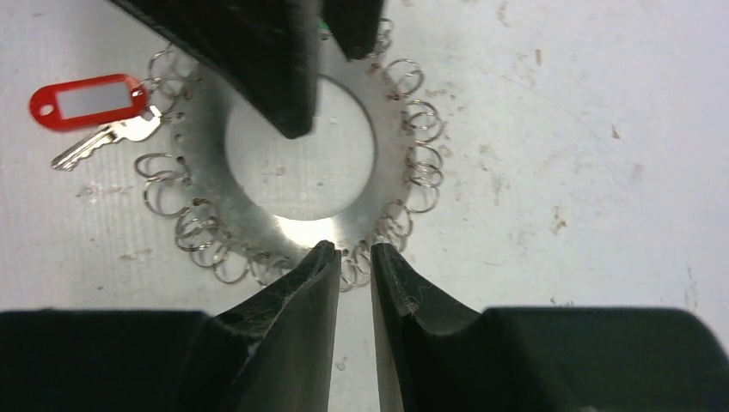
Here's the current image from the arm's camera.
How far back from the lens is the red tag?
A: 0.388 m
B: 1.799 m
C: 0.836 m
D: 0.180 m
D

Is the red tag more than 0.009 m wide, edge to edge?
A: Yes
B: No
A

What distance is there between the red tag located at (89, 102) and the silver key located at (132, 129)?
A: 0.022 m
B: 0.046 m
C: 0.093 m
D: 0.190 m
A

